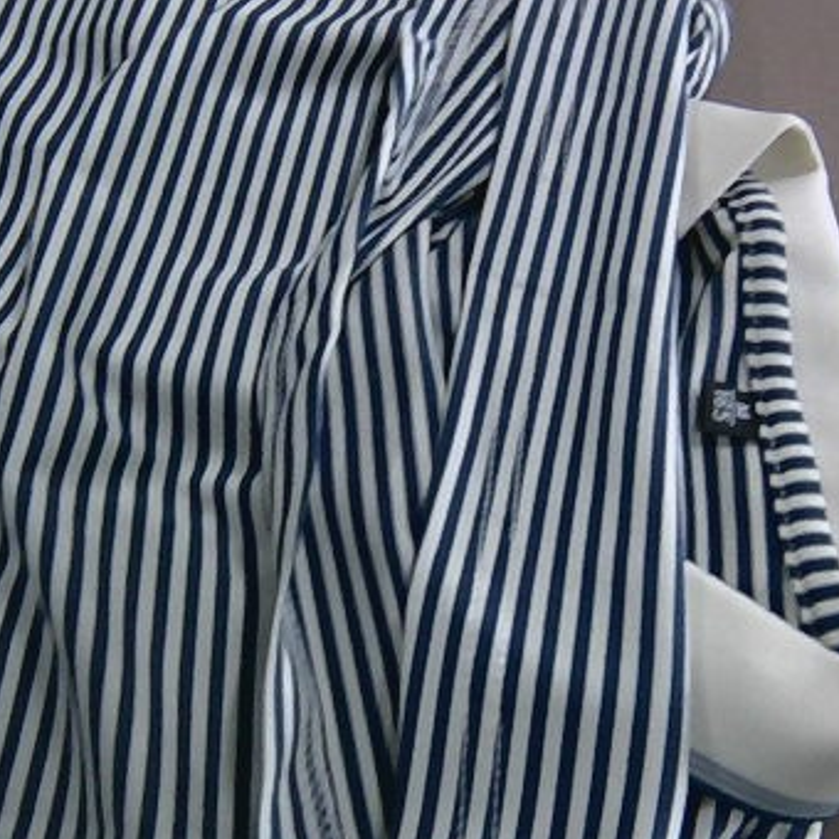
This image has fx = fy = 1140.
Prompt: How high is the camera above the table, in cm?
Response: 23.3 centimetres

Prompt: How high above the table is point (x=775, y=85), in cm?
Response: 0.0 centimetres

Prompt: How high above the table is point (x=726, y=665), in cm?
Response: 1.9 centimetres

